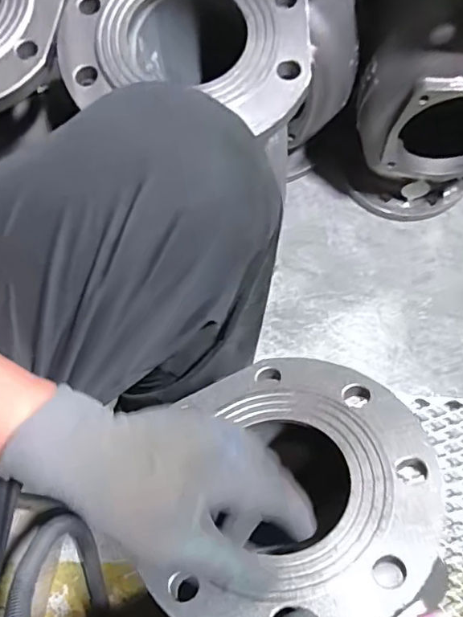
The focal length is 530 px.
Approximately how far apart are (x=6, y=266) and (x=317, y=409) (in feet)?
0.74

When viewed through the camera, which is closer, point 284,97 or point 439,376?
point 284,97

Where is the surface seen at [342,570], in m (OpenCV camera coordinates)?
(0.068, 0.162, 0.298)

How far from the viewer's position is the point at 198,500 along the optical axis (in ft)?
0.89

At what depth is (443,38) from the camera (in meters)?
0.58

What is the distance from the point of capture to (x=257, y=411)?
1.265 ft

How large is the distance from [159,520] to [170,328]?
0.404 feet

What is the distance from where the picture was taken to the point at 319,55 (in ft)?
2.04

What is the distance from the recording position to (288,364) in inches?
16.46

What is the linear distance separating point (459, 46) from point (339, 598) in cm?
53.7

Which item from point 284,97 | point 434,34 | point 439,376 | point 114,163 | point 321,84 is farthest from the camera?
point 439,376

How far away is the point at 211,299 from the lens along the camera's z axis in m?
0.34

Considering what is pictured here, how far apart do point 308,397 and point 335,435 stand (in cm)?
4.0

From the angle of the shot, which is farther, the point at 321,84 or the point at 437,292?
the point at 437,292

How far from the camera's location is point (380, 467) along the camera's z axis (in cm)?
34.1

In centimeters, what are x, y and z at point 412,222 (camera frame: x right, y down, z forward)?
(26.9, -11.6, 81.6)

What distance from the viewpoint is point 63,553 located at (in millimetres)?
668

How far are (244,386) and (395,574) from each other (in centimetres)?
17.6

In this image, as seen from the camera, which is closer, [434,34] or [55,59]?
[55,59]

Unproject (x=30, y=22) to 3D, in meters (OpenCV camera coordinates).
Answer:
(-0.169, -0.232, 0.489)

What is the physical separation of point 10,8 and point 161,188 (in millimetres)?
325

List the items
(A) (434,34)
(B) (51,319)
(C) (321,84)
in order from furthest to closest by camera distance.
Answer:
(C) (321,84) → (A) (434,34) → (B) (51,319)

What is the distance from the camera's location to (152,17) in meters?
0.51
